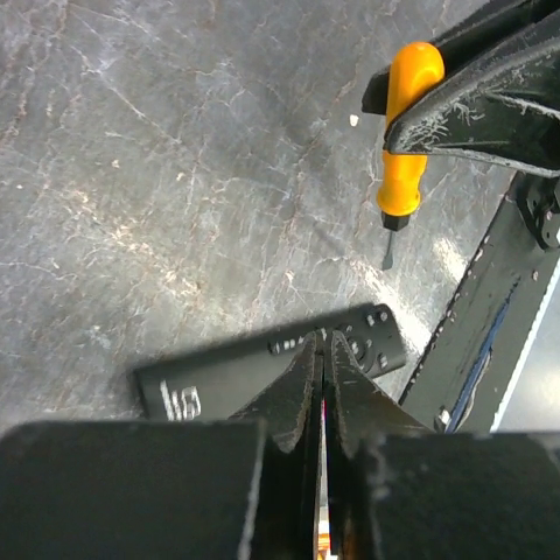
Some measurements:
**The orange-handled screwdriver at (417, 70) sits toward which compass direction, east or west, if this photo was taken with the camera level and looking south?
A. east
B. west**
B. west

**Spin the picture half a turn in its own plane. Which side of the black remote at (207, 384) is the orange-handled screwdriver at (417, 70) on then, left or right?
A. left
B. right**
A. left

**In pixel coordinates where y counts downward from the top row, which of the orange-handled screwdriver at (417, 70) or the black remote at (207, 384) has the smaller y value?
A. the black remote
B. the orange-handled screwdriver**
B. the orange-handled screwdriver

